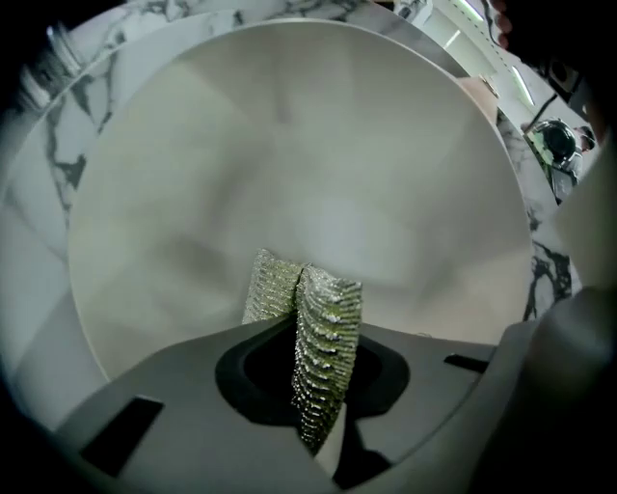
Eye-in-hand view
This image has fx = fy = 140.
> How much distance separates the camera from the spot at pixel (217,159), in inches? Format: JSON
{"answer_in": 3.9}
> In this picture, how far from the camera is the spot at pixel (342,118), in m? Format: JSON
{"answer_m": 0.101}
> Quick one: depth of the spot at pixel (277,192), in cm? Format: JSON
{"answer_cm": 11.0}
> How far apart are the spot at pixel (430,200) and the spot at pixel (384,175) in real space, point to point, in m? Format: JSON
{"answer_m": 0.053}
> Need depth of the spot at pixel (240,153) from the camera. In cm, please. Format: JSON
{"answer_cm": 10.3}
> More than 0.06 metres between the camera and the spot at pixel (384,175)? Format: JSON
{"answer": true}
